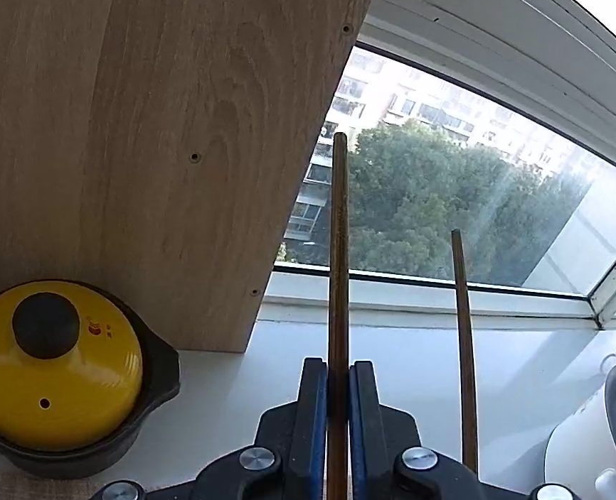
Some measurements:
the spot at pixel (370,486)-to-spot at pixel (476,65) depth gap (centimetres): 28.8
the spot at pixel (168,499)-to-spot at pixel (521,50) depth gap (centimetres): 27.6
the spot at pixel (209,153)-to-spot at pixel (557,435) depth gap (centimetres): 10.8
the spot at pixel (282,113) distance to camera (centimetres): 31.7
